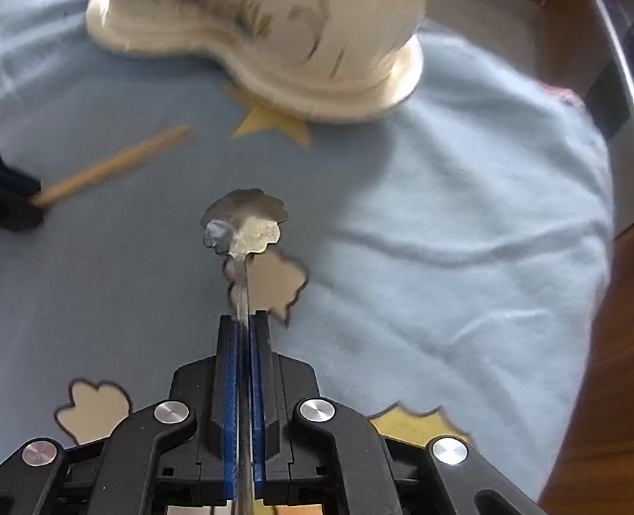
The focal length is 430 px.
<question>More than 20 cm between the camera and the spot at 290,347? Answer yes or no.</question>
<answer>no</answer>
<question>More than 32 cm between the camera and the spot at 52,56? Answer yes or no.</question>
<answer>no</answer>
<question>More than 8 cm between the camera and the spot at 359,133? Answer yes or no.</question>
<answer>yes</answer>
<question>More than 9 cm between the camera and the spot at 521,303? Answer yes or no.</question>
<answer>yes</answer>
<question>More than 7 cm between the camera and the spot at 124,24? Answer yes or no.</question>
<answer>yes</answer>
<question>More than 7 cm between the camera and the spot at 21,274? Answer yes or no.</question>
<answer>yes</answer>
